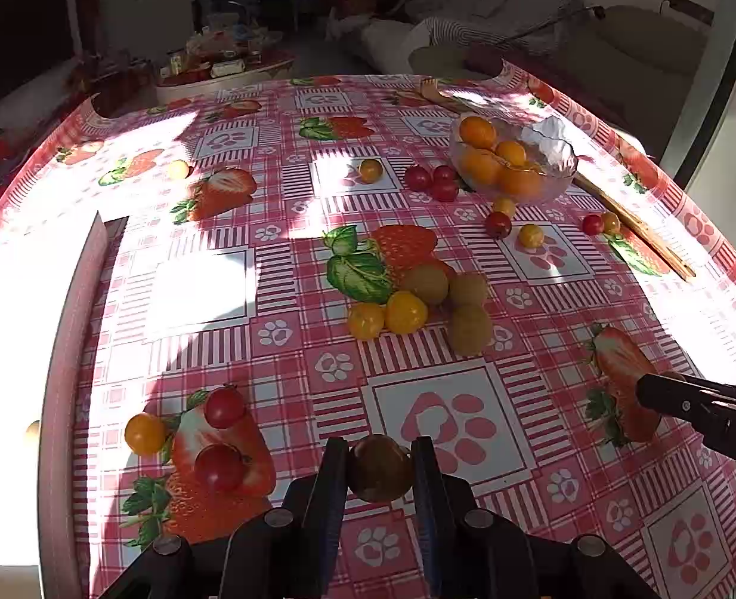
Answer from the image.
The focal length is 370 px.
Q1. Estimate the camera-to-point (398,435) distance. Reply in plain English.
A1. Around 16.4 centimetres.

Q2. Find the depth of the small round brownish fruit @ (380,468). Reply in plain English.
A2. Estimated at 10.1 centimetres.

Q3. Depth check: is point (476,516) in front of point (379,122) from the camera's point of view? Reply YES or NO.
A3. YES

